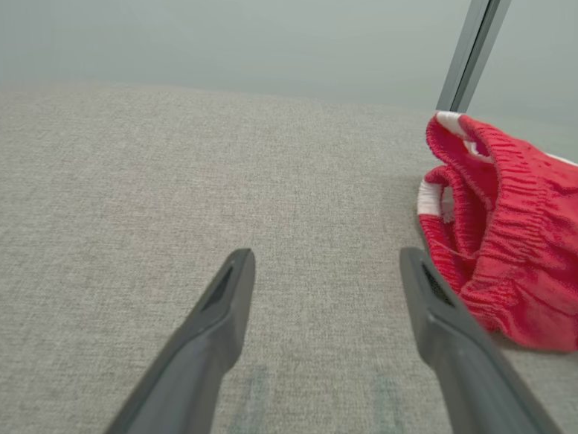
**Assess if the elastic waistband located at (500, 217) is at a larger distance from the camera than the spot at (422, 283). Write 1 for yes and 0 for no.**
1

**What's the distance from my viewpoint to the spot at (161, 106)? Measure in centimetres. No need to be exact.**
Somewhere near 33 centimetres.

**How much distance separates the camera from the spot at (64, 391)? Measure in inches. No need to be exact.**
That's 5 inches.

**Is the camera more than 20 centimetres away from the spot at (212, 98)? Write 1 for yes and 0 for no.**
1

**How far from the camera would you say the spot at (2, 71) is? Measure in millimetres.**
643 millimetres from the camera.

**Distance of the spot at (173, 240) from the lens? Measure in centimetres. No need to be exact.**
Its depth is about 19 centimetres.

